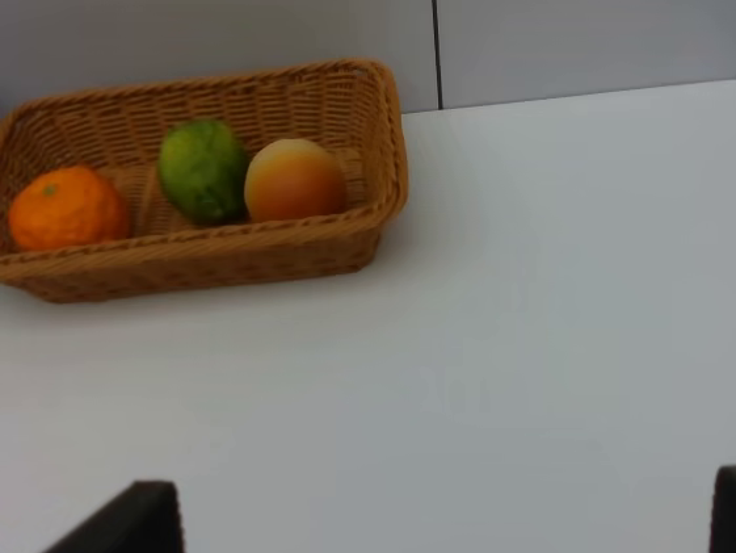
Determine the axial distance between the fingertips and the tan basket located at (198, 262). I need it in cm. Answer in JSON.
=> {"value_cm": 39.3}
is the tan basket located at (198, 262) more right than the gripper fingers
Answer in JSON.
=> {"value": false}
